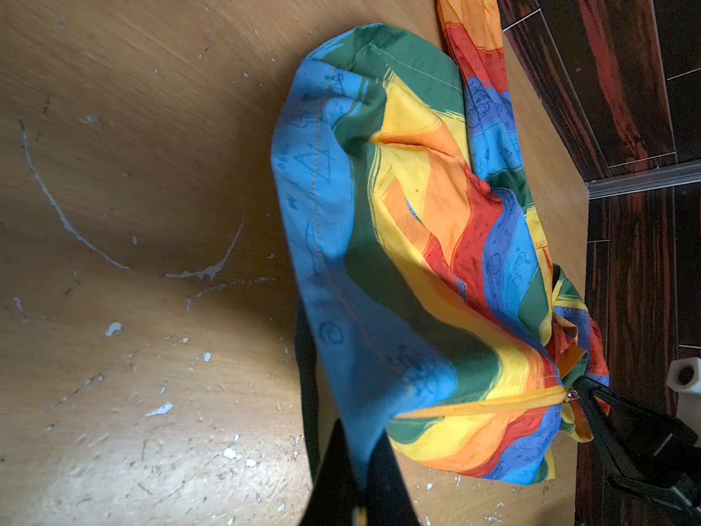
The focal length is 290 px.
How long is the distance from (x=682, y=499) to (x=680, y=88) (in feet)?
1.962

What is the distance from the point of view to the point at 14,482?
121 mm

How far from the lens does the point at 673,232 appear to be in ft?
2.075

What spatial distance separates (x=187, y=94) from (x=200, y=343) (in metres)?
0.131

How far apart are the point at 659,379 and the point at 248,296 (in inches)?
32.38

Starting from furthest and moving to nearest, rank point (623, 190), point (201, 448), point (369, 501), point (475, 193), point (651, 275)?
1. point (623, 190)
2. point (651, 275)
3. point (475, 193)
4. point (201, 448)
5. point (369, 501)

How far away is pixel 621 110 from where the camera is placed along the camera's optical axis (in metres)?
0.548

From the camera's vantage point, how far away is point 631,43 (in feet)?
1.452

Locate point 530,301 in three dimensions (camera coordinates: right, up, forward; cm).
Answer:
(21.5, -4.3, 34.7)

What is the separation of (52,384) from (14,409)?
1.3 centimetres

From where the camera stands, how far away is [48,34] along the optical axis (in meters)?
0.135

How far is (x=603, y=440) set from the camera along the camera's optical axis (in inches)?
10.65

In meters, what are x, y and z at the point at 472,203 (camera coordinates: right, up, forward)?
(0.121, 0.055, 0.291)

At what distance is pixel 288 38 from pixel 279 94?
4.1 centimetres

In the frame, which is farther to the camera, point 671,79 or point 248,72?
point 671,79

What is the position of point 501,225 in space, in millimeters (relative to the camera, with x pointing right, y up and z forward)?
(165, 38, 318)

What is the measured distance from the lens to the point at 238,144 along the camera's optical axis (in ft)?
0.606

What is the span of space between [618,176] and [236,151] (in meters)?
0.912

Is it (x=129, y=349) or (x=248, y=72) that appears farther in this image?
(x=248, y=72)

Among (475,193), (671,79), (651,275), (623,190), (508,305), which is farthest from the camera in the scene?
(623,190)

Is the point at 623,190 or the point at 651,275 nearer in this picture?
the point at 651,275

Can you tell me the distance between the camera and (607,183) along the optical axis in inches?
28.82

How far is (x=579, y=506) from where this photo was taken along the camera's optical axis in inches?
24.07
